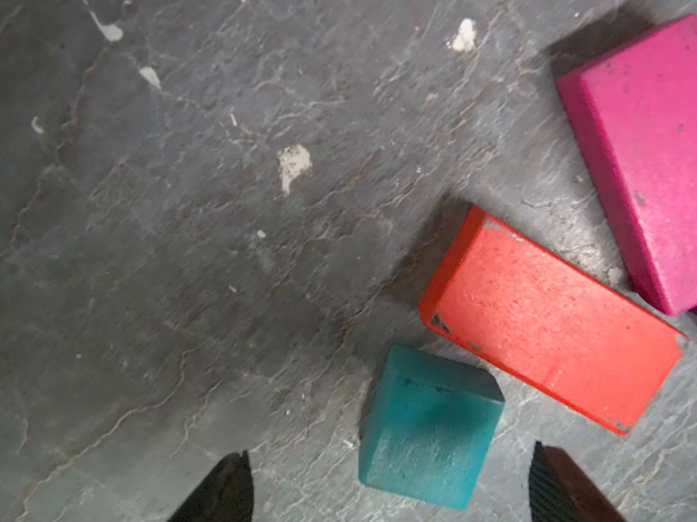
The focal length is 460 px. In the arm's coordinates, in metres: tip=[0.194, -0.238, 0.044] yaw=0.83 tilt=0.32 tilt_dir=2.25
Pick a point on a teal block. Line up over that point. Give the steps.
Teal block: pixel (429, 427)
Where the gripper would land: (388, 428)
Offset right in the image ≈ 0.011 m
Offset up in the image ≈ 0.000 m
Image right, in the arm's axes = (cos(yaw), sin(yaw)) = (cos(0.83), sin(0.83)) = (0.675, 0.738)
Image up, in the arm's axes = (-sin(yaw), cos(yaw)) = (-0.738, 0.675)
Move = offset right × image right + offset up × image up = 0.011 × (0.675, 0.738) + 0.000 × (-0.738, 0.675) = (0.007, 0.008) m
New position = tip + move = (0.194, -0.238) + (0.007, 0.008) = (0.201, -0.230) m
Distance to move = √(0.007² + 0.008²) = 0.011 m
Lined up already (within 0.02 m)? 0.011 < 0.02, so yes
